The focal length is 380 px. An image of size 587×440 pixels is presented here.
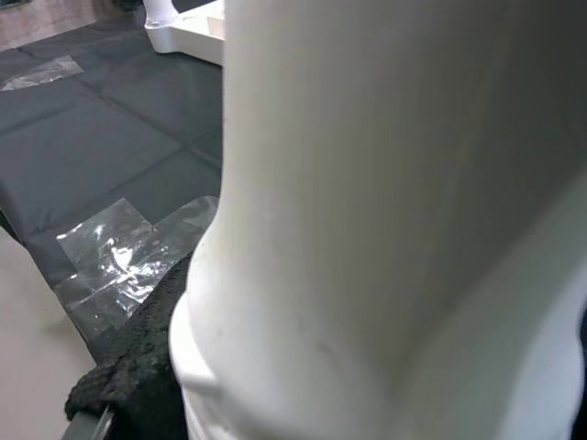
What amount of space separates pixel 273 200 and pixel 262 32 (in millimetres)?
26

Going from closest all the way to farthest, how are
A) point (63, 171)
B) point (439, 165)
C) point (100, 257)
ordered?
1. point (439, 165)
2. point (100, 257)
3. point (63, 171)

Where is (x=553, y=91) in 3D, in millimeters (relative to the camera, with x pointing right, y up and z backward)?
(31, 16, -45)

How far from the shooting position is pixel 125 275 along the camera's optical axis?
0.269 m

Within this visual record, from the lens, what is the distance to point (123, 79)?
58.1 cm

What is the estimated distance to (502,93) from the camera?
46 millimetres

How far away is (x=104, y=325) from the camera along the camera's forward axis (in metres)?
0.239

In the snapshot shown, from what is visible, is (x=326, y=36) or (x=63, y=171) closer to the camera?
(x=326, y=36)

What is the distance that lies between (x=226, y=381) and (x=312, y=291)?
1.9 cm

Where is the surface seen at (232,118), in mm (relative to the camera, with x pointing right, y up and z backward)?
(-12, 18, -66)

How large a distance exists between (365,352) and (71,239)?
1.056ft

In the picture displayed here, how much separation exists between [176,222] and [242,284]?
0.841 feet

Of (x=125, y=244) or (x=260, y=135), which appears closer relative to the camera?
(x=260, y=135)

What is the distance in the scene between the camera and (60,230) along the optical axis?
320 mm

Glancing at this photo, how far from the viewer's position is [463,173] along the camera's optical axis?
0.160ft

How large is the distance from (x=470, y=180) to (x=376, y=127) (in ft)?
0.046

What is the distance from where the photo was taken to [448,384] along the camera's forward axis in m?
0.056

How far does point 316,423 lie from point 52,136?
53.5 cm

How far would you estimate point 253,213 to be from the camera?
2.44 inches

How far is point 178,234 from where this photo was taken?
29.0 centimetres

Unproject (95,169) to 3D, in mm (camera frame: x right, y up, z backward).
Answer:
(-214, 53, -394)

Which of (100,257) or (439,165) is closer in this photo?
(439,165)

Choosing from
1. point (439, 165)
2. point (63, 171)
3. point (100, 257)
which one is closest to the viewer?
point (439, 165)
